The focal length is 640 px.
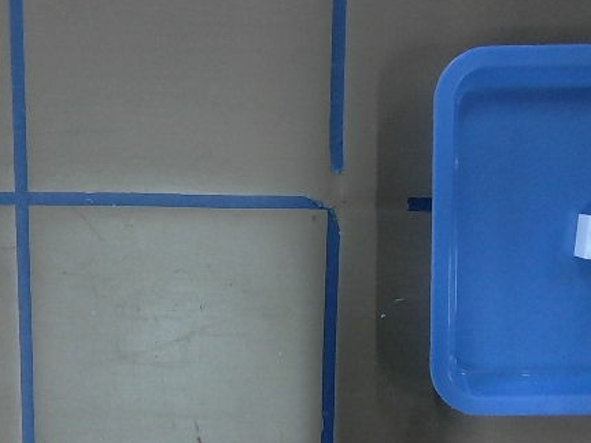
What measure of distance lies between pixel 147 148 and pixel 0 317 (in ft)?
0.58

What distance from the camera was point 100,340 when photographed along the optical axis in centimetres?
49.5

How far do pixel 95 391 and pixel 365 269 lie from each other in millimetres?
235

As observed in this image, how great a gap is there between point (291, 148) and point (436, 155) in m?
0.11

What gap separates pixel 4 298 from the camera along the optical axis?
0.49 meters

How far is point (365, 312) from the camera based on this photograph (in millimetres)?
494

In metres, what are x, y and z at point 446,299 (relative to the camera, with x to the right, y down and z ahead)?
(0.109, 0.057, 0.461)

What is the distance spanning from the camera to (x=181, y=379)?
498 mm

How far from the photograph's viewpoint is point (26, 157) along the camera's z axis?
482mm

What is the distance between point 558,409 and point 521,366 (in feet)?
0.14

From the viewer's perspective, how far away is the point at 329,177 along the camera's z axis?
48.4cm

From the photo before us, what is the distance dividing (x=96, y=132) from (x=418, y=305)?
0.917 ft

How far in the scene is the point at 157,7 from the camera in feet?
1.55

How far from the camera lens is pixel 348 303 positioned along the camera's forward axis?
49.3 cm

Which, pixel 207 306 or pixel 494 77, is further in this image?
pixel 207 306

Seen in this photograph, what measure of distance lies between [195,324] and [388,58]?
0.819 feet

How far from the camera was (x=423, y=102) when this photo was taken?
1.573 feet

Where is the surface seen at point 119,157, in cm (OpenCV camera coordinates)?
(-13.3, -4.9, 48.2)

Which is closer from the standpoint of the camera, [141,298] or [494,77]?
[494,77]

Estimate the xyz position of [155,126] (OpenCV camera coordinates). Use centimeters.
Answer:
(-10.6, -7.1, 48.0)
